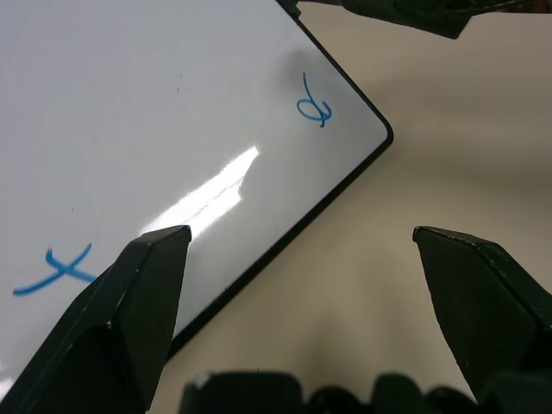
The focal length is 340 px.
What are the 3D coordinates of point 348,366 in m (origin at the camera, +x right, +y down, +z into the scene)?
(0.027, 0.059, 0.126)

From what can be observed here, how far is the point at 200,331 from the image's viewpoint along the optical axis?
0.138 meters

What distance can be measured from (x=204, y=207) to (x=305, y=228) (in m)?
0.051

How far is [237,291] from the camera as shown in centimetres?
14.4

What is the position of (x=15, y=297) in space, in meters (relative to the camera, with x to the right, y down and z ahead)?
(-0.086, 0.029, 0.110)

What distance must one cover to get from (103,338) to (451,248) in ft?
0.258

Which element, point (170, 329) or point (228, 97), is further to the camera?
point (228, 97)

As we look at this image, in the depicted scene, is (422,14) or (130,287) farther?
(422,14)

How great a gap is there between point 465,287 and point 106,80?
159mm

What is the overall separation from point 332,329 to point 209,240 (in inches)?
2.49

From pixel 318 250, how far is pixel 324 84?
110mm

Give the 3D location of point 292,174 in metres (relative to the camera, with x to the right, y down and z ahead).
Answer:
(0.009, -0.017, 0.177)

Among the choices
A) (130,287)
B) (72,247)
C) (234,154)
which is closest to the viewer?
(130,287)

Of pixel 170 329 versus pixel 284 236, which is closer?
pixel 170 329

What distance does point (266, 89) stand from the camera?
19.1 cm

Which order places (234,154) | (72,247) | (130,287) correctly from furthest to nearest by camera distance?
(234,154) > (72,247) > (130,287)

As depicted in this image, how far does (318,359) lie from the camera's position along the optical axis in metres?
0.130

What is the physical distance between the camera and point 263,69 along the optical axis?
7.68 inches

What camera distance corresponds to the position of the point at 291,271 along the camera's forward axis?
0.160 metres

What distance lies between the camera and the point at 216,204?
0.502 ft

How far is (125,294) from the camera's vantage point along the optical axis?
0.063 m

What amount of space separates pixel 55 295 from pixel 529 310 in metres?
0.133

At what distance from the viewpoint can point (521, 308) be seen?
0.062m
